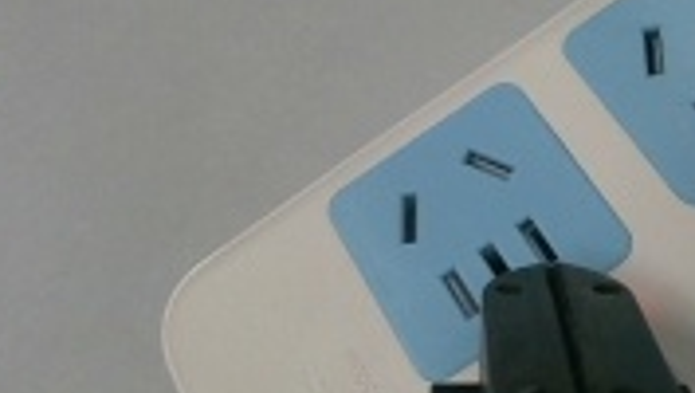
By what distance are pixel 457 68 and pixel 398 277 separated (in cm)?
6.0

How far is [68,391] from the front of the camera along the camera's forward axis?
0.571ft

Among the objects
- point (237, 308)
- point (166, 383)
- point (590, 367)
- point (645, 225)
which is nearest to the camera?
point (590, 367)

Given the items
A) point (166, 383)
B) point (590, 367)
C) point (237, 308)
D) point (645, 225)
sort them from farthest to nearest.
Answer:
point (166, 383) > point (237, 308) > point (645, 225) > point (590, 367)

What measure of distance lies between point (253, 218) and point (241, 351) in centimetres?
4.9

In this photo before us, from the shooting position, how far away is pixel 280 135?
0.583 ft

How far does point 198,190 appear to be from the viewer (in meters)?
0.180

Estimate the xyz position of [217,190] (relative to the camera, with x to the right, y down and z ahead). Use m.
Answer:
(-0.025, -0.001, 0.178)

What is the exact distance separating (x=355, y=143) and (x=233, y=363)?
58 millimetres

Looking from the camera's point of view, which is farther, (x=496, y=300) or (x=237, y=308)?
(x=237, y=308)

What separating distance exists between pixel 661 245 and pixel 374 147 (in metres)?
0.046

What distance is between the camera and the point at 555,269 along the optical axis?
0.112m

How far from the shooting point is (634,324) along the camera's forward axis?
0.081m

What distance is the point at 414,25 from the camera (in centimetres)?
17.5

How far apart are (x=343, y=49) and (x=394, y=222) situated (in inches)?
2.55

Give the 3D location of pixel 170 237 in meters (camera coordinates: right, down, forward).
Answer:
(-0.035, 0.009, 0.179)

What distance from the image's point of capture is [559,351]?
78 millimetres

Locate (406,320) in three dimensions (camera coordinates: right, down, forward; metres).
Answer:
(0.008, 0.017, 0.118)

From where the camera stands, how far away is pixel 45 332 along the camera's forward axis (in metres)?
0.182

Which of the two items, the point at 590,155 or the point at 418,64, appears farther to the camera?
the point at 418,64

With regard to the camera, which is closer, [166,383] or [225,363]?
[225,363]

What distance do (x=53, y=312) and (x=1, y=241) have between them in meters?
0.024

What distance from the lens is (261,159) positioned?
177 mm
